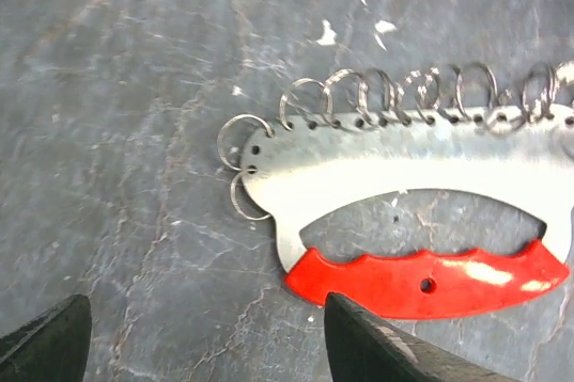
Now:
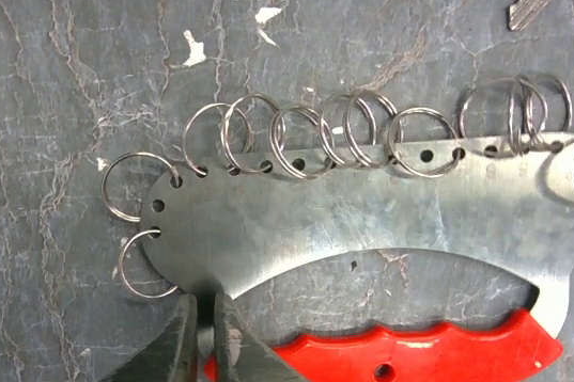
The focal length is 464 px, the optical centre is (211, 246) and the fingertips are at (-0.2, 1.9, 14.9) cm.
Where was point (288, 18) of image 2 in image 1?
[398, 34]
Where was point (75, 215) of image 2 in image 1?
[205, 120]
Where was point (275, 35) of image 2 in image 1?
[386, 43]
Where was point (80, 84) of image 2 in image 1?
[241, 33]
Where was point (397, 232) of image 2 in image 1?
[433, 174]
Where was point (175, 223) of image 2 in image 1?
[265, 162]
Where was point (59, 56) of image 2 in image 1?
[232, 10]
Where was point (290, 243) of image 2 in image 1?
[350, 182]
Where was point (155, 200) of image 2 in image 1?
[253, 145]
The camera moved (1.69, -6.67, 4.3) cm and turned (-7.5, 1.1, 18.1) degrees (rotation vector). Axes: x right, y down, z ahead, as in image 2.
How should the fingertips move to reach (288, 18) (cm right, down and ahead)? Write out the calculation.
In image 1: (398, 34)
Lens distortion: small
Without the rotation = (398, 34) rotated by (7.5, -1.1, -18.1) degrees = (312, -94)
Parallax in y = -94 - 18 = -112 px
Pixels from centre = -94 - 246 = -340 px
Depth = (focal length × move down - pixels from centre × move ahead) / parallax = (464 × (-6.67) - (-340) × 4.3) / (-112) = (-3094.88 - (-1462)) / (-112) = -1632.88 / (-112) = 14.6 cm
Right of the camera = (x - centre x) × depth / focal length = (288 - 211) × 14.6 / 464 = 2.4 cm
Down from the camera = (y - centre y) × depth / focal length = (18 - 246) × 14.6 / 464 = -7.2 cm
Offset = (right, down, depth) - fingertips = (2.4, -7.2, 14.6) - (-0.2, 1.9, 14.9) = (2.6, -9.1, -0.3) cm
Would the fingertips close on that exact spot? no
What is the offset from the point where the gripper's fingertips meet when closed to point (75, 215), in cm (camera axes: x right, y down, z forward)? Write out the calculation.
In image 1: (205, 120)
Lens distortion: small
Without the rotation = (205, 120) rotated by (7.5, -1.1, -18.1) degrees = (145, 63)
Parallax in y = 63 - 215 = -152 px
Pixels from centre = 63 - 246 = -183 px
Depth = (focal length × move down - pixels from centre × move ahead) / parallax = (464 × (-6.67) - (-183) × 4.3) / (-152) = (-3094.88 - (-786.9)) / (-152) = -2307.98 / (-152) = 15.2 cm
Right of the camera = (x - centre x) × depth / focal length = (75 - 211) × 15.2 / 464 = -4.5 cm
Down from the camera = (y - centre y) × depth / focal length = (215 - 246) × 15.2 / 464 = -1.0 cm
Offset = (right, down, depth) - fingertips = (-4.5, -1.0, 15.2) - (-0.2, 1.9, 14.9) = (-4.3, -2.9, 0.3) cm
Would the fingertips close on that exact spot? no
